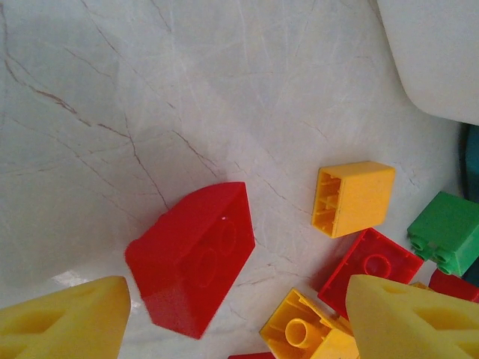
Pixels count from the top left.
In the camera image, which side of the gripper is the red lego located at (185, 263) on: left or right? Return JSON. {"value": "left"}
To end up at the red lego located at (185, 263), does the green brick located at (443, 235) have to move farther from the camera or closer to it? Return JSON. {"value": "closer"}
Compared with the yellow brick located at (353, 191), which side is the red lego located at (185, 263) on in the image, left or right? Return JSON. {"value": "left"}
